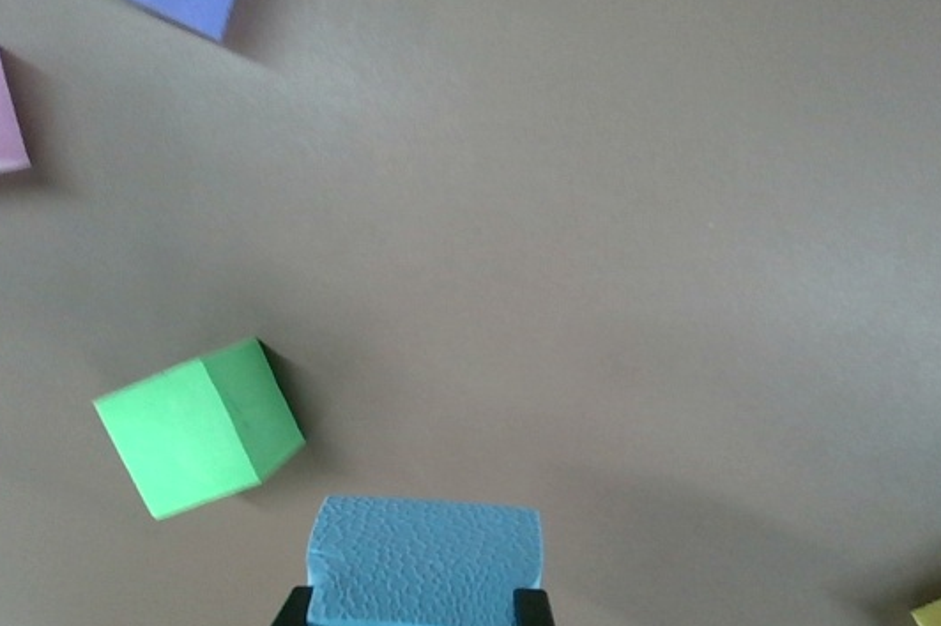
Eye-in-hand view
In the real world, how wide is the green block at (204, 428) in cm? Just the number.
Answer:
8.1
